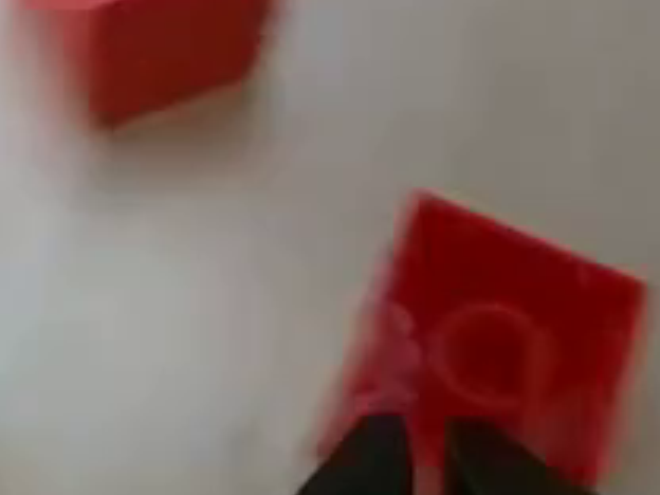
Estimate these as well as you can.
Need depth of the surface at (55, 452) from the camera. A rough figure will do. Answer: I'd say 0.13 m.
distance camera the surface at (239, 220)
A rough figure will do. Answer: 0.15 m.
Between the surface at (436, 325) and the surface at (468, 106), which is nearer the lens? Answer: The closer one is the surface at (436, 325).
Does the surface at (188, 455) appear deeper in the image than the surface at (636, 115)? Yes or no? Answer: No.
